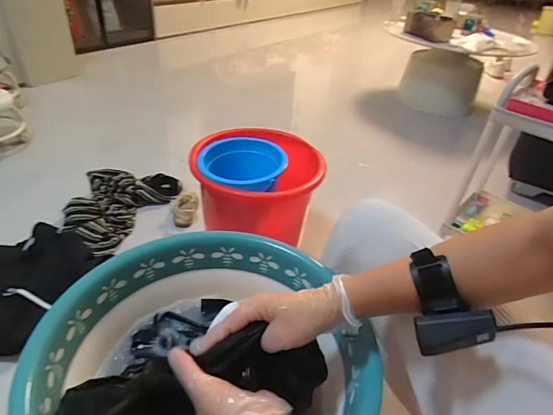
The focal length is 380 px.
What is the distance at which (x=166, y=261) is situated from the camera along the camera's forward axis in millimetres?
554

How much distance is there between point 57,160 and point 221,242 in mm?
1429

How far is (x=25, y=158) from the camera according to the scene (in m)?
1.54

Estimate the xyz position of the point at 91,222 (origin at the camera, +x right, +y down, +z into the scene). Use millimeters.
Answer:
(-533, 44, 1092)

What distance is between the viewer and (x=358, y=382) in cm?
41.2

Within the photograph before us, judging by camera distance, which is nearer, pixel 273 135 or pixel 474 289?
pixel 474 289

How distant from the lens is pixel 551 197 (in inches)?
57.61

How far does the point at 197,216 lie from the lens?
3.912 ft

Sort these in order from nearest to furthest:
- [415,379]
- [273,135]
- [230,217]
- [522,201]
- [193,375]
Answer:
[193,375] < [415,379] < [230,217] < [273,135] < [522,201]

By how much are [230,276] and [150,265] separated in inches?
4.80

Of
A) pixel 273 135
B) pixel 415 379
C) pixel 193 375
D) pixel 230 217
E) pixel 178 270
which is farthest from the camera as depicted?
pixel 273 135

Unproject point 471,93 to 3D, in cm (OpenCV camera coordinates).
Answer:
(114.4, -67.0, 226.2)

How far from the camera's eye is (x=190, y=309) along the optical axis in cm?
58.0

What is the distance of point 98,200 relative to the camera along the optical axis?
3.871 ft

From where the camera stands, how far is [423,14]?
1.97 meters

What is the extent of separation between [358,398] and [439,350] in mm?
98

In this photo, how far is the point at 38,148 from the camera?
156.9cm

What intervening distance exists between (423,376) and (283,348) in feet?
0.56

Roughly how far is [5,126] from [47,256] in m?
0.92

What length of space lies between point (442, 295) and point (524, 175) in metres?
1.31

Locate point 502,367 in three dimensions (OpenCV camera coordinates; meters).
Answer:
(0.227, 0.161, 0.388)

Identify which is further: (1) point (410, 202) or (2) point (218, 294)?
(1) point (410, 202)

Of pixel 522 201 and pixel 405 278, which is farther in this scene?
pixel 522 201
